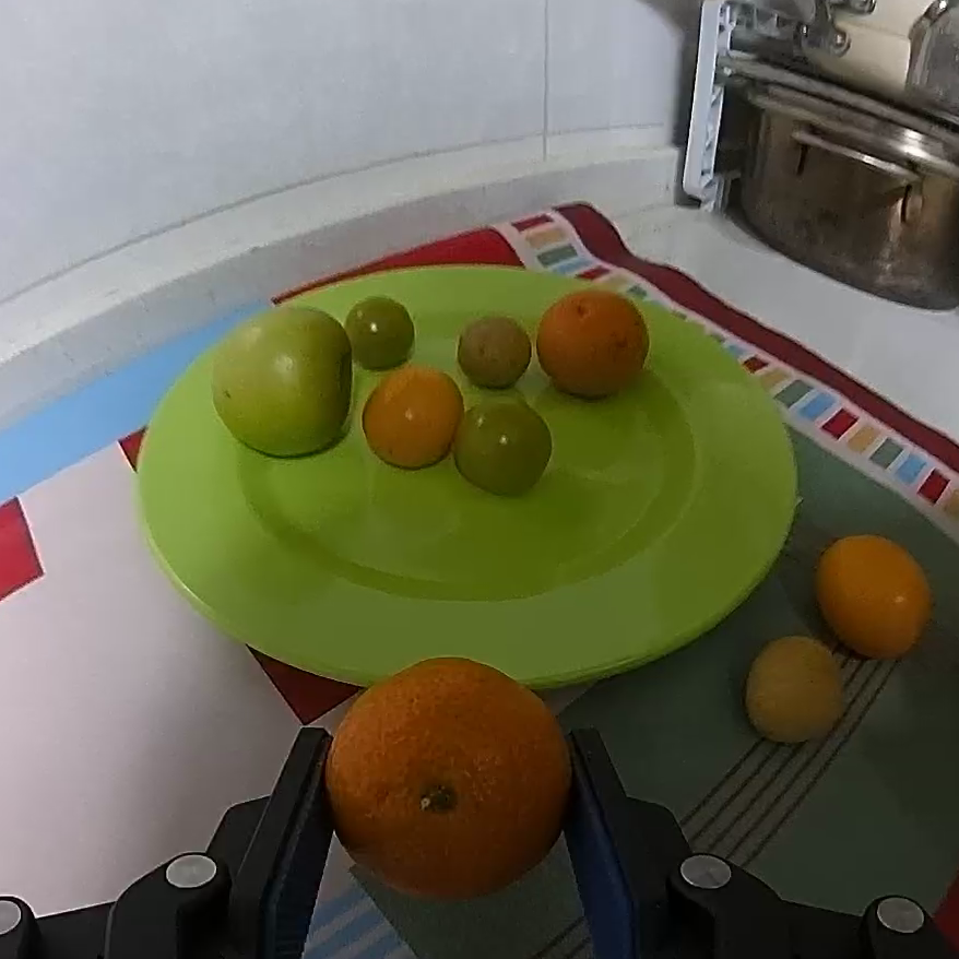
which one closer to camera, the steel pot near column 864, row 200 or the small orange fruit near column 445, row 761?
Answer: The closer one is the small orange fruit.
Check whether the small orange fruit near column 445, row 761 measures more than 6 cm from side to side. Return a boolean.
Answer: false
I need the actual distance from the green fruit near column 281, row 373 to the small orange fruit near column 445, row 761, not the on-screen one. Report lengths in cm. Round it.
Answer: About 15 cm.
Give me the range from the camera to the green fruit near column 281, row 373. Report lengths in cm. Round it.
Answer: I'd say 20 cm.
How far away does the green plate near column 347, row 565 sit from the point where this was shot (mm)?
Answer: Roughly 188 mm from the viewpoint.
